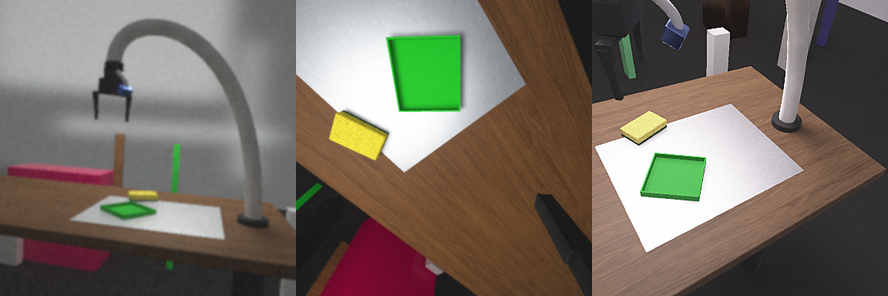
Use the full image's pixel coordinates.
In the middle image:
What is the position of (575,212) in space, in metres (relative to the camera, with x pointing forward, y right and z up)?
(0.459, 0.367, -0.180)

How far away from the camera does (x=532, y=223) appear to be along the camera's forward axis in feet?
1.605

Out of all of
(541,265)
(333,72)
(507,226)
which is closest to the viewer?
(333,72)

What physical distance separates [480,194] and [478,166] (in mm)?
90

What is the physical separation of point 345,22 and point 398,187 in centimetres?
36.1

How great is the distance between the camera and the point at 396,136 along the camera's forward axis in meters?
0.394

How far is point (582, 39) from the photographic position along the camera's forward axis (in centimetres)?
100.3

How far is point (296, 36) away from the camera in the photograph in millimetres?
321

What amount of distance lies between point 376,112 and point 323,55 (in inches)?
5.16

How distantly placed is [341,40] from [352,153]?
23.5 cm

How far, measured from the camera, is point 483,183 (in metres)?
0.436

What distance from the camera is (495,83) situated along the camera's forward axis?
326 mm

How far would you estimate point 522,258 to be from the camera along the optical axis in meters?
0.566

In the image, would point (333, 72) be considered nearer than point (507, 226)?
Yes

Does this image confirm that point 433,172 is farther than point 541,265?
No

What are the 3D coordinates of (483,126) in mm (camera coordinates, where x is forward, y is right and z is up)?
(368, 87, 46)

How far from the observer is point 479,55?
0.307 metres

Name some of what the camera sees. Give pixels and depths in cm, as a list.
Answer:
- sponge (358,134): 37.2 cm
- tray (426,73): 32.6 cm
